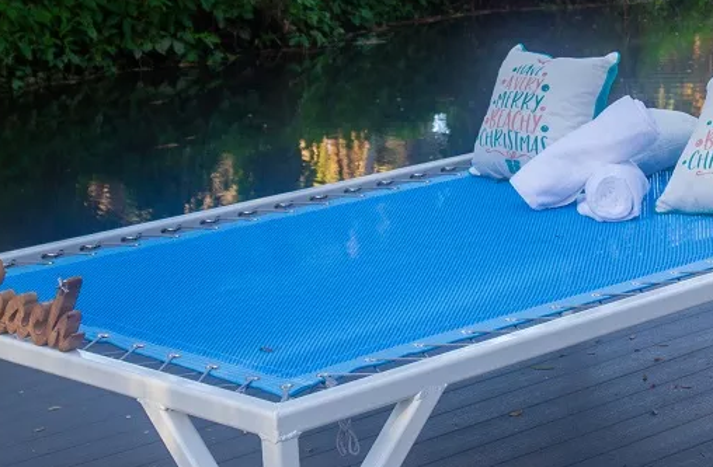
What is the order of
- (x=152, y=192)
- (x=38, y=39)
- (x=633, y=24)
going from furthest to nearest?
(x=633, y=24) → (x=38, y=39) → (x=152, y=192)

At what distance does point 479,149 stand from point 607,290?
4.67 feet

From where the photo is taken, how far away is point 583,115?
4.02 m

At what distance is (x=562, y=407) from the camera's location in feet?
11.8

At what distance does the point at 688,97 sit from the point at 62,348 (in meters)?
7.10

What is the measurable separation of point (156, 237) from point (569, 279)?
1075mm

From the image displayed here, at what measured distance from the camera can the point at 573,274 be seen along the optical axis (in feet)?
9.70

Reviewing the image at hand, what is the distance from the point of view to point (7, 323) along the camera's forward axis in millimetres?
2615

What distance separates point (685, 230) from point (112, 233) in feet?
4.37

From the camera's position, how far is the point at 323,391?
2196 millimetres

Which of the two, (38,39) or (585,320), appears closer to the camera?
(585,320)

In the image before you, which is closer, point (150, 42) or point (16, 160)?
point (16, 160)

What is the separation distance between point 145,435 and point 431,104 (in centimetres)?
615

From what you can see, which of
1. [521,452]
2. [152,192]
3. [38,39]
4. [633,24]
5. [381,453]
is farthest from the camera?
[633,24]

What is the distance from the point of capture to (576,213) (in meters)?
3.59

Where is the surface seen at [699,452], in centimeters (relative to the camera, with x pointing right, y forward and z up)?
(76, 326, -49)

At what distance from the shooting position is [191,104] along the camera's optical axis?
9.89m

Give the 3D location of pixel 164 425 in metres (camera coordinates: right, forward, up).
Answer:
(-0.29, 2.29, -0.30)

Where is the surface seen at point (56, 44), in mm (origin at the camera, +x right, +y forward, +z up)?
(-2155, 10775, 1366)

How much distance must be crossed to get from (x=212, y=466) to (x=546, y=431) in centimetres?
138

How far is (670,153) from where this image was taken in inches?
155

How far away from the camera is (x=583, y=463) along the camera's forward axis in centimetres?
324

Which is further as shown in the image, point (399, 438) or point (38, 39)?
point (38, 39)
